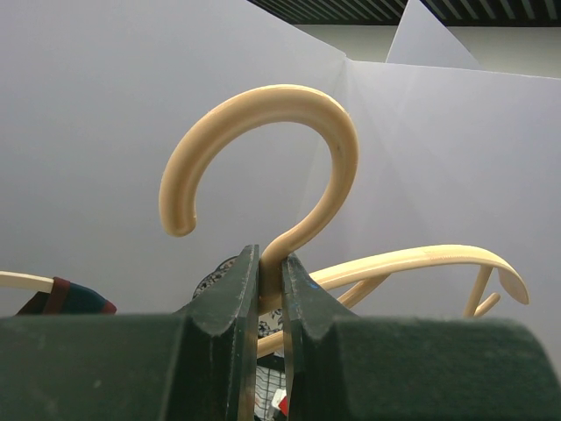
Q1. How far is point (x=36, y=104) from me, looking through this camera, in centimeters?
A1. about 58.9cm

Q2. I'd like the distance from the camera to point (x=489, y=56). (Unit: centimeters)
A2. about 317.5cm

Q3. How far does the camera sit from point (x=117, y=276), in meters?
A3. about 0.807m

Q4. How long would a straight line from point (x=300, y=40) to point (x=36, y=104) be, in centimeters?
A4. about 63.3cm

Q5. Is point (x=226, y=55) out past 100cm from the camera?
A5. nope

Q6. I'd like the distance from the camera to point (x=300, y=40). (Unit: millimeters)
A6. about 901mm

